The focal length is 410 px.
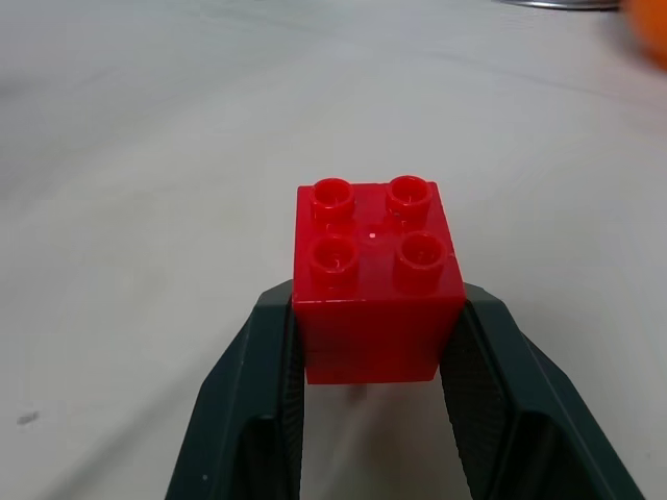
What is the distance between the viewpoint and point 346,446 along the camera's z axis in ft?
0.30

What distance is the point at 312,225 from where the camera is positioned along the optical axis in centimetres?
8.5

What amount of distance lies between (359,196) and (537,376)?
48 millimetres

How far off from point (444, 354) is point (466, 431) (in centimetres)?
1.5

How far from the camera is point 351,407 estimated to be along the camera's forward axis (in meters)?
0.10

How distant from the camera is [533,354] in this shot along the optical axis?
0.211 feet

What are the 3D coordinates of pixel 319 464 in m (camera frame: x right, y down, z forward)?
(-0.002, 0.047, 0.091)

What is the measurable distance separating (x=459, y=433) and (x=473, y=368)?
0.02 m

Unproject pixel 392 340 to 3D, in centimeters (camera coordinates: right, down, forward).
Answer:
(1.2, 1.7, 8.0)

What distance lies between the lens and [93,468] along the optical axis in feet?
0.32

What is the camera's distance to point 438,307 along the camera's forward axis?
73 millimetres

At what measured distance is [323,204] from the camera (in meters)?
0.08

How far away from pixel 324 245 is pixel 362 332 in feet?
0.06

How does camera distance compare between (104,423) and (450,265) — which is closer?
(450,265)

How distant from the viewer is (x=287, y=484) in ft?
0.21

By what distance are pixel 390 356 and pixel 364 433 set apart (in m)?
0.02

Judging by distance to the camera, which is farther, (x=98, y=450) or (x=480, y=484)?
(x=98, y=450)

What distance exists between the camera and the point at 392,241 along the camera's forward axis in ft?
0.27

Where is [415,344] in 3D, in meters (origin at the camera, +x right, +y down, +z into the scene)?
(0.017, 0.018, 0.081)

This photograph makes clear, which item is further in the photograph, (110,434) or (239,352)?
(110,434)

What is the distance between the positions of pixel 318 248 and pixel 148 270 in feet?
0.28
